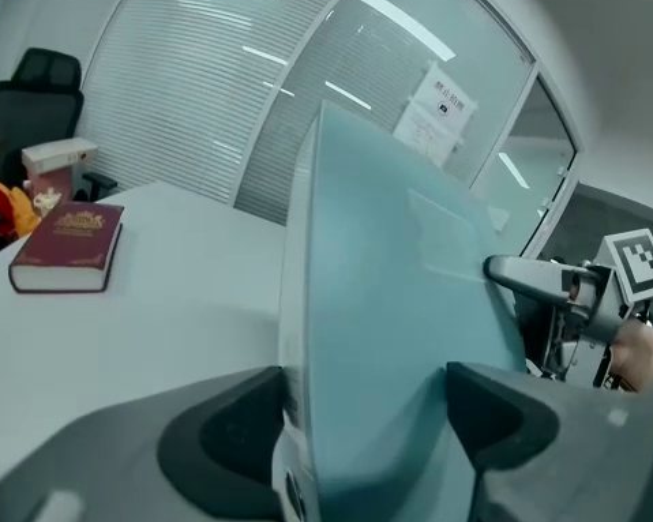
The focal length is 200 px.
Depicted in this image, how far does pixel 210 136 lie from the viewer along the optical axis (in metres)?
0.76

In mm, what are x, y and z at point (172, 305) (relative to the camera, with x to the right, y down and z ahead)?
(-232, 65, 277)

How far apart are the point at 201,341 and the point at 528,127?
218.7cm

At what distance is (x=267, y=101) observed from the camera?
2.339 ft

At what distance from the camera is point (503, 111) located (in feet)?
2.43

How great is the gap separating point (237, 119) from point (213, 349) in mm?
873

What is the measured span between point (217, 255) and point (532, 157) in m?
2.27

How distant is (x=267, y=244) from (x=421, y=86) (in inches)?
37.34

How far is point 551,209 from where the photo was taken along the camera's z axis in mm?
1045

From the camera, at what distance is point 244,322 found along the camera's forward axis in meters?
0.32

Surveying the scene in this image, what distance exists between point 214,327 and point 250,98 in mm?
873

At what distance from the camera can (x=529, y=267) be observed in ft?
0.39

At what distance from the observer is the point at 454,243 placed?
4.53 inches

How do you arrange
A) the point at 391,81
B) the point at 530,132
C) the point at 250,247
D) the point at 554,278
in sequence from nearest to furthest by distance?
the point at 554,278, the point at 250,247, the point at 391,81, the point at 530,132

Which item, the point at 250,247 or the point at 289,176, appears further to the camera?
the point at 289,176

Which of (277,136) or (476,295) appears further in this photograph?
(277,136)

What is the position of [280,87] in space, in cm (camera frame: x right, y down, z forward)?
(-21.0, -68.9, 69.4)

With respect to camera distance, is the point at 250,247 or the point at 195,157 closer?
the point at 250,247

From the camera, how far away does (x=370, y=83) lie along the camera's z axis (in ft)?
2.32

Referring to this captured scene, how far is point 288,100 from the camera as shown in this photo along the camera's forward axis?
72.5 cm

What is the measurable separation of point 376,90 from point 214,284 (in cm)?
94.1

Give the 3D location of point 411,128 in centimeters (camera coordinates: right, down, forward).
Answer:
(36.5, -61.3, 79.6)

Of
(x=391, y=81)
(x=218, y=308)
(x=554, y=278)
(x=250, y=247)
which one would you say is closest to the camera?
(x=554, y=278)
